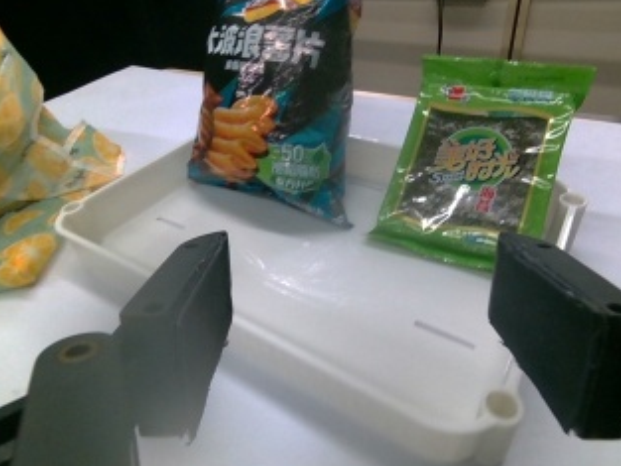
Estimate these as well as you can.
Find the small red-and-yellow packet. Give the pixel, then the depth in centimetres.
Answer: No small red-and-yellow packet in view.
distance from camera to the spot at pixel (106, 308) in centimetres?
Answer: Roughly 28.9 cm.
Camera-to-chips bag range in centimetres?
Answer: Roughly 29.7 cm.
